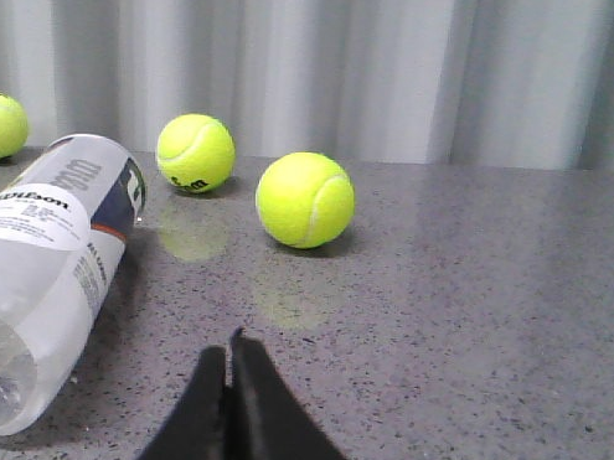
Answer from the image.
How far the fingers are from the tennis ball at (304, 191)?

28.8 cm

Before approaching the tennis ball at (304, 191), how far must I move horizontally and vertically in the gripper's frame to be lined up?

right by 4.9 cm / down by 5.0 cm

